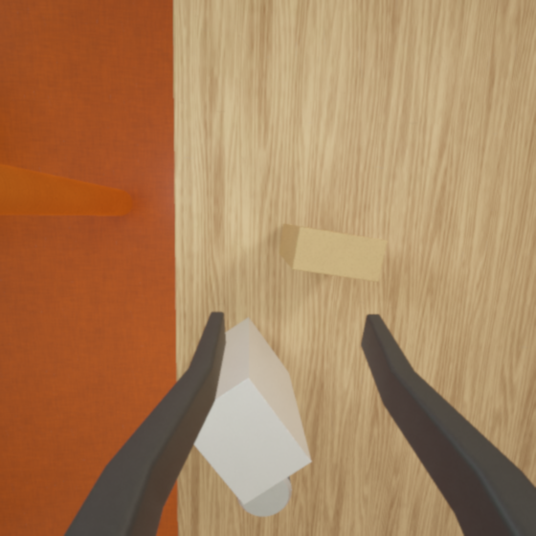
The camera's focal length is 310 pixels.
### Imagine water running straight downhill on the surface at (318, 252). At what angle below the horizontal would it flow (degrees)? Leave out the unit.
0

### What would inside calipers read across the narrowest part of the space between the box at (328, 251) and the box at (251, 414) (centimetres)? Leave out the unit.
10

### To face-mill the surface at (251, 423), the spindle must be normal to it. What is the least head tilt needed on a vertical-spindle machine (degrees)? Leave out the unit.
0

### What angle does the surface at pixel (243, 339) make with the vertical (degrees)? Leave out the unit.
0

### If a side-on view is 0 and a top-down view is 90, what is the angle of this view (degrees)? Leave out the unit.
80

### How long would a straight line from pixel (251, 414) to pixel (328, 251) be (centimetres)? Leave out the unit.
17

